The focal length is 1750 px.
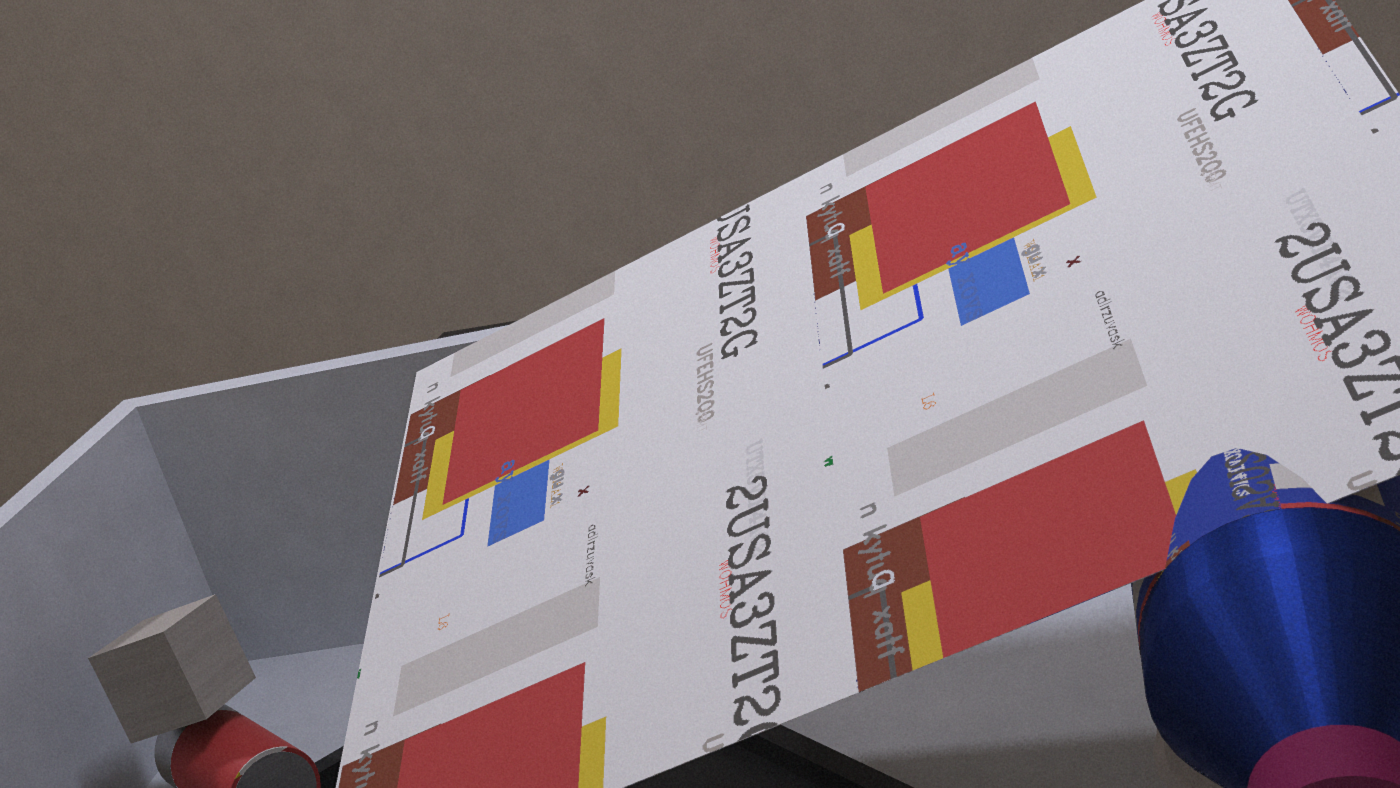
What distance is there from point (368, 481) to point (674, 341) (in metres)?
0.217

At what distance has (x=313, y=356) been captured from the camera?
11.131ft

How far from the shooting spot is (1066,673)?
55.6cm

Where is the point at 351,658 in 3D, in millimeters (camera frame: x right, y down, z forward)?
(-139, 106, 697)

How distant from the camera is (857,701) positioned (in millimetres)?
573

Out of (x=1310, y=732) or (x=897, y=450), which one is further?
(x=897, y=450)

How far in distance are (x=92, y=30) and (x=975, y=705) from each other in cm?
302.6

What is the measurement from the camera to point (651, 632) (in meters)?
0.415

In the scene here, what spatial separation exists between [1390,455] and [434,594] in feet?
0.828

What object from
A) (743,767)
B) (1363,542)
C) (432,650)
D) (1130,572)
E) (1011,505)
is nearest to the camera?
(1363,542)

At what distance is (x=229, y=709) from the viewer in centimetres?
61.2

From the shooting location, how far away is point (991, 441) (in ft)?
1.306

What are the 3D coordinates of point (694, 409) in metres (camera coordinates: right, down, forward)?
(-0.001, 0.004, 0.472)

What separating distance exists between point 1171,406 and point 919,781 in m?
0.190

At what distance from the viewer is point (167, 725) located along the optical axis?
1.918 ft

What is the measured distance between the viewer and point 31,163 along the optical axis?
3.375m

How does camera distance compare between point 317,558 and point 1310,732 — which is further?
point 317,558
